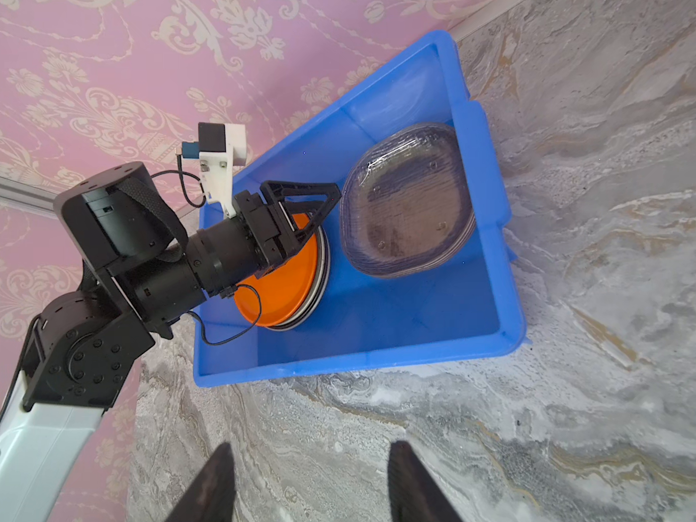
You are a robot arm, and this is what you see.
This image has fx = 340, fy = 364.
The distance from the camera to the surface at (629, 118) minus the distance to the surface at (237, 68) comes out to -143 mm.
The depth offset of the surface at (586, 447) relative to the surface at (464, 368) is -56 mm.
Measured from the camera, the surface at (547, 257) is 300 mm away.
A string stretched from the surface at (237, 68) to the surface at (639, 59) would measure 403 mm.
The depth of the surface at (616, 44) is 305 mm.
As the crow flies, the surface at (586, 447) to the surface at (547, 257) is 133 mm.
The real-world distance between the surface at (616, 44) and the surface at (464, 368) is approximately 279 mm.
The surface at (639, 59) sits 295 mm from the camera.
